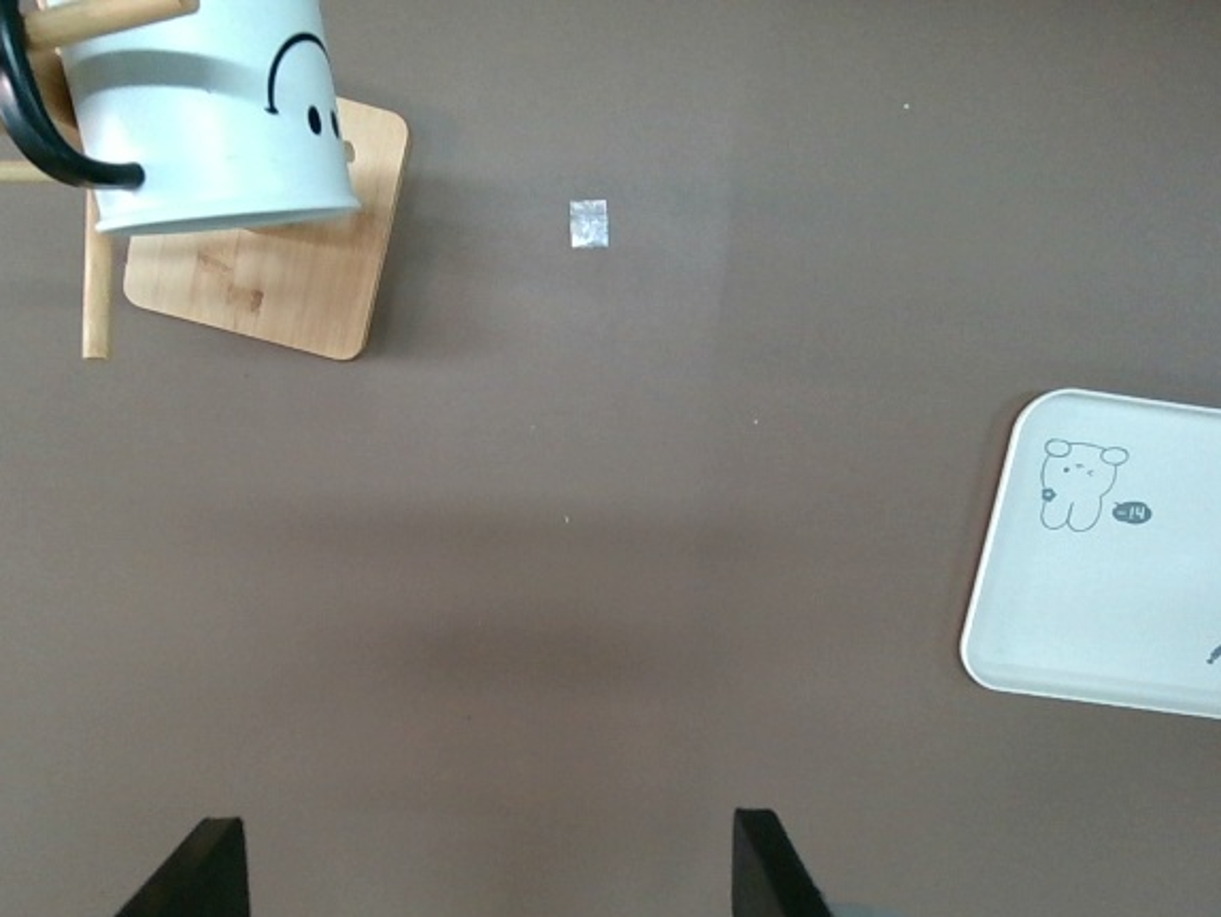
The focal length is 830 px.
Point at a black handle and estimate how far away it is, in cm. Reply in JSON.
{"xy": [37, 143], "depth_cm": 23.7}
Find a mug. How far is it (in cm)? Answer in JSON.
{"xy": [207, 107], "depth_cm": 26.0}
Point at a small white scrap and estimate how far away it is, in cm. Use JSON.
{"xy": [590, 232], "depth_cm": 54.0}
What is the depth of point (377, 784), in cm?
62.1
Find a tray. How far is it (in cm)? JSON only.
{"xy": [1096, 605], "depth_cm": 59.2}
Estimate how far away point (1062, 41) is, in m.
0.515
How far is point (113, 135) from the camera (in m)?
0.263
